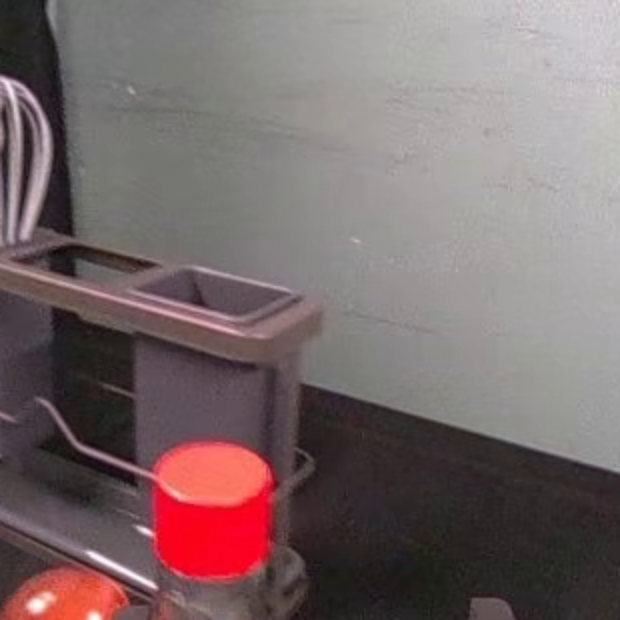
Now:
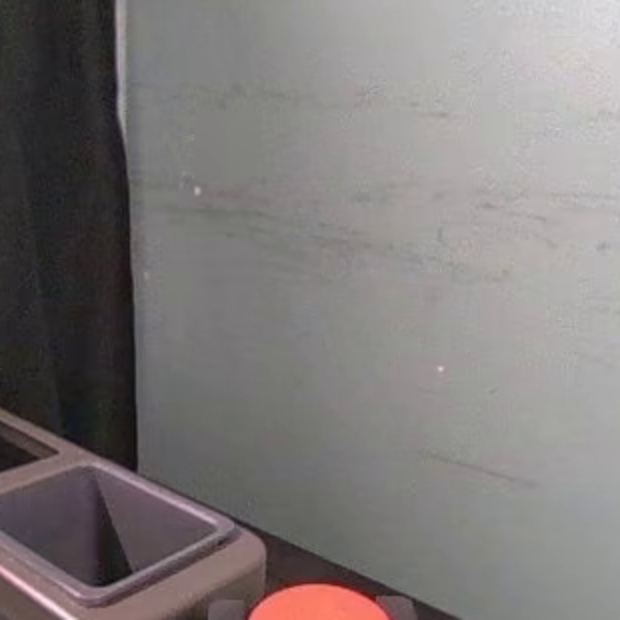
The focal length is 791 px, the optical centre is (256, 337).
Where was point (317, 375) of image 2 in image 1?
[248, 252]
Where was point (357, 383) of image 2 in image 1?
[284, 256]
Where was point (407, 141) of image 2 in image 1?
[324, 44]
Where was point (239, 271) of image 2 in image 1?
[173, 163]
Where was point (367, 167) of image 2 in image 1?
[289, 67]
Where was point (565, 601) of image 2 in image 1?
[458, 420]
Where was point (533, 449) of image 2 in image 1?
[432, 300]
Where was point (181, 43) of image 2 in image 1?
out of view
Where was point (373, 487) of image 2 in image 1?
hidden
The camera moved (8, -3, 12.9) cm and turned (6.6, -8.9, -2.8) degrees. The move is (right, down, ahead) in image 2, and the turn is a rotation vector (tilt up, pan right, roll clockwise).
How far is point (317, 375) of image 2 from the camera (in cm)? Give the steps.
Same point in image 1: (248, 252)
Lens distortion: small
Corrected for the turn = (248, 252) rotated by (-6.6, 8.9, 2.8) degrees = (373, 346)
Parallax in x = 373 − 317 = 56 px
Pixels from centre = 373 − 256 = 117 px
Depth = (focal length × move right − pixels from centre × move ahead) / parallax = (791 × 8 − 117 × 12.9) / 56 = (6328 − 1509.3) / 56 = 4818.7 / 56 = 86.0 cm
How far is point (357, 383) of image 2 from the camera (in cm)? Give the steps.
Same point in image 1: (284, 256)
Lens distortion: small
Corrected for the turn = (284, 256) rotated by (-6.6, 8.9, 2.8) degrees = (410, 351)
Parallax in x = 410 − 357 = 53 px
Pixels from centre = 410 − 256 = 154 px
Depth = (focal length × move right − pixels from centre × move ahead) / parallax = (791 × 8 − 154 × 12.9) / 53 = (6328 − 1986.6) / 53 = 4341.4 / 53 = 81.9 cm
